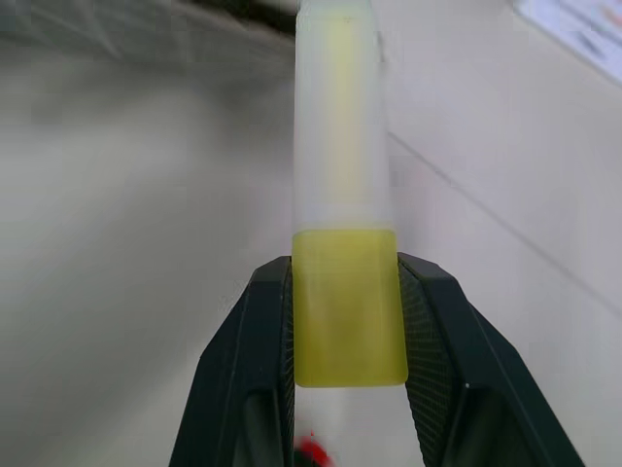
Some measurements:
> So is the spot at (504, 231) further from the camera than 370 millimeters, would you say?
no
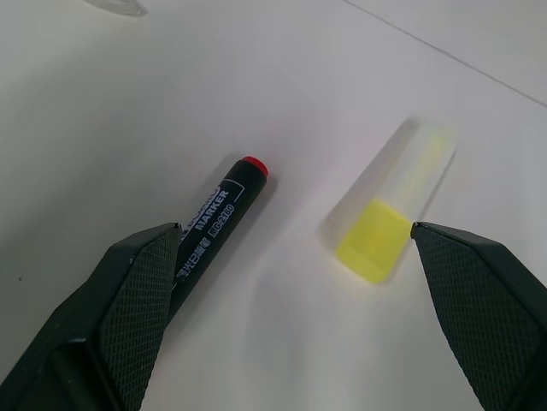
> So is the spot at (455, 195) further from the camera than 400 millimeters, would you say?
no
